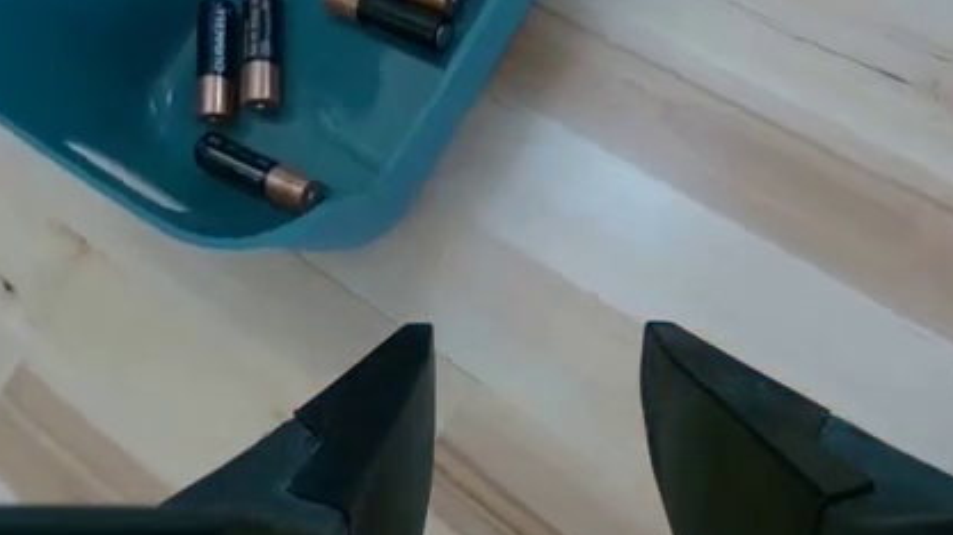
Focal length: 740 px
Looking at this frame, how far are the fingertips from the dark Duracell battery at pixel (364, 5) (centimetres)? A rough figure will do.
19
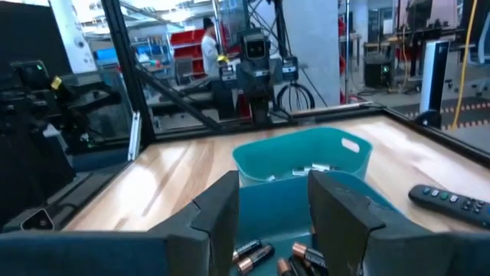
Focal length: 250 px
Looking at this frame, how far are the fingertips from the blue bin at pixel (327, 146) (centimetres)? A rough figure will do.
38
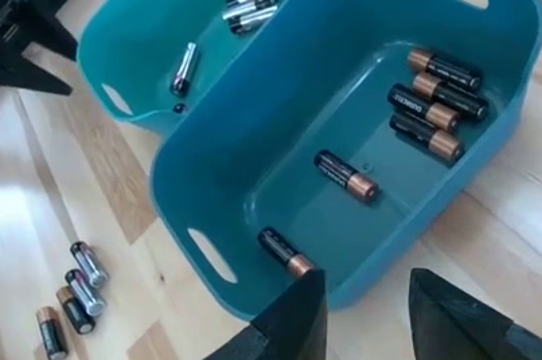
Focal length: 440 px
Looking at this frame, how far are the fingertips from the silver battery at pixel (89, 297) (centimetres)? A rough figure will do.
32
